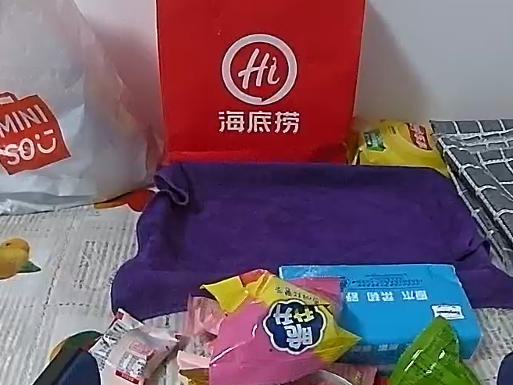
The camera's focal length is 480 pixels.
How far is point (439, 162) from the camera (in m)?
0.624
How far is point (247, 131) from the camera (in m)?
0.562
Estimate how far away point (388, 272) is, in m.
0.391
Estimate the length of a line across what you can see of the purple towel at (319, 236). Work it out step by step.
True size ≈ 35.2 cm
Edges: (136, 242), (481, 232)
Size in the image = √((481 − 136)² + (242 − 232)²) = 345 px
